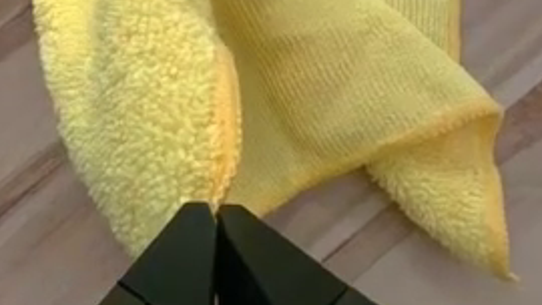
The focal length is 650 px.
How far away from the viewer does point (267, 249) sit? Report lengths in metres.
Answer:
0.087
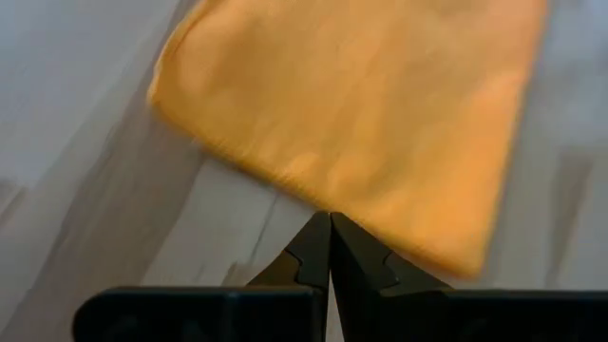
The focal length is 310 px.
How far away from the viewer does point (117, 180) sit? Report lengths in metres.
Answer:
0.139
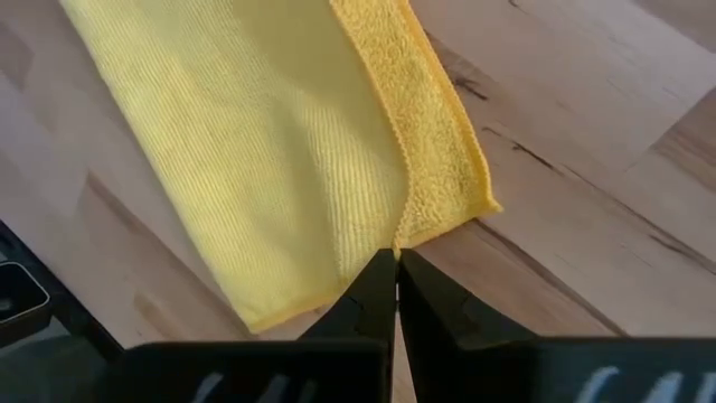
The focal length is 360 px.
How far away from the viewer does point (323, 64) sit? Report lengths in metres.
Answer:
0.155
